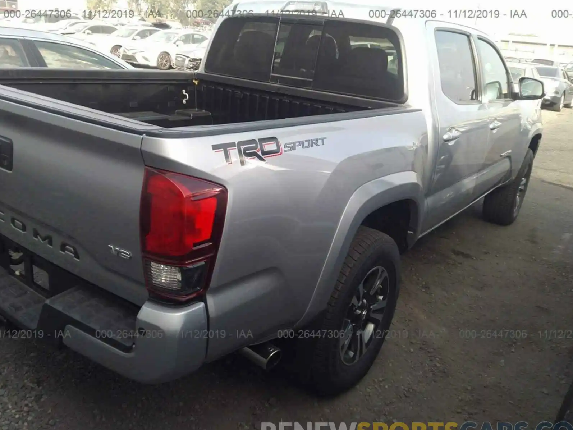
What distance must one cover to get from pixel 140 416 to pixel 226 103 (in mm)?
2323

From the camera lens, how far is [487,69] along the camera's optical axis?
13.2 feet

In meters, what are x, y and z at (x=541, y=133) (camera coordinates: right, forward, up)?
(2.73, 5.47, 0.88)

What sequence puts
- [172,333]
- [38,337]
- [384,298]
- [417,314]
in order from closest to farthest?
[172,333] → [38,337] → [384,298] → [417,314]

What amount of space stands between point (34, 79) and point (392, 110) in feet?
7.30

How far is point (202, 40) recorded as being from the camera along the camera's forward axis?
19584 mm

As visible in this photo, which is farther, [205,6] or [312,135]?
[205,6]

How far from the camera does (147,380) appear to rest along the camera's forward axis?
1.74 m

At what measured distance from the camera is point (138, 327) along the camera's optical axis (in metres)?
1.70

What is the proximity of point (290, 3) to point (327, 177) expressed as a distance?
1.86 m

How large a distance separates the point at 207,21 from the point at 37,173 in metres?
58.7

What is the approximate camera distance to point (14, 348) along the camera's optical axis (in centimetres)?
275

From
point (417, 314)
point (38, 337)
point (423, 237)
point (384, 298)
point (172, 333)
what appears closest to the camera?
point (172, 333)

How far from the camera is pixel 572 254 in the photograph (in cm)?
487

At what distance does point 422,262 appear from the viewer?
439 centimetres

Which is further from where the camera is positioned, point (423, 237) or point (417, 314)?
point (423, 237)

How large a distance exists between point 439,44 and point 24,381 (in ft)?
10.1

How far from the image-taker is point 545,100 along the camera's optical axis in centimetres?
1503

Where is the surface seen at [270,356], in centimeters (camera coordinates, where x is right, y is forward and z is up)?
(-7, 215, -60)

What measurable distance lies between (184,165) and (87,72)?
2.22m

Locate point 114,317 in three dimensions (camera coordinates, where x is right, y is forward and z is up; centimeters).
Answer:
(-64, 186, -38)

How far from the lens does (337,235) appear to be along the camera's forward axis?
218cm

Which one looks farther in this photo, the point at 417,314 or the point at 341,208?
the point at 417,314
